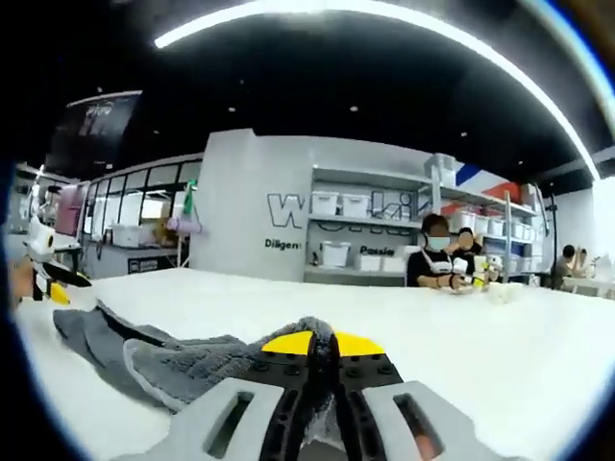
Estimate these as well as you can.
The surface at x=412, y=178 closer than 1 metre to the lens? Reply YES or NO.
Answer:
NO
Find the distance between the surface at x=410, y=147 and the camera. Reply in plain English.
Answer:
The surface at x=410, y=147 sits about 2.86 metres away.
How far away from the viewer does the surface at x=361, y=172 sit? Reply in plain English.
Answer:
The camera is 2.18 metres from the surface at x=361, y=172.
